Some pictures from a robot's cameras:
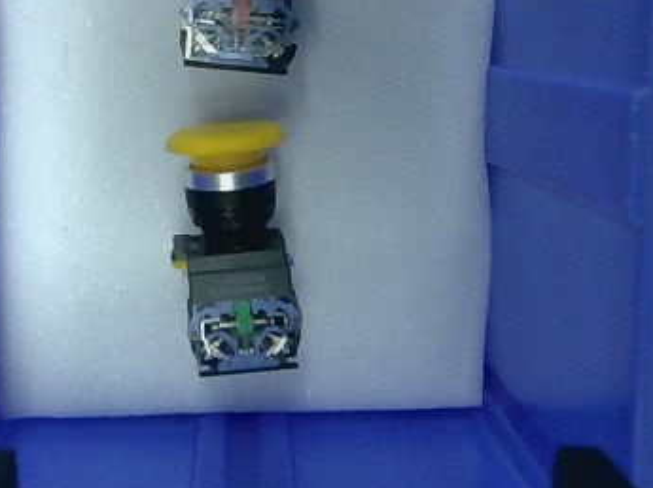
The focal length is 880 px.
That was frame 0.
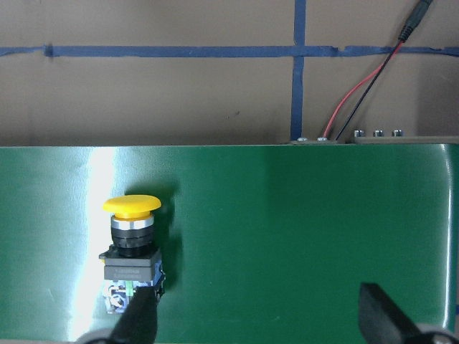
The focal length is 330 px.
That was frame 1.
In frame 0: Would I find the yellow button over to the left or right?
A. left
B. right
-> A
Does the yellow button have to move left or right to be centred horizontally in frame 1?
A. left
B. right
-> B
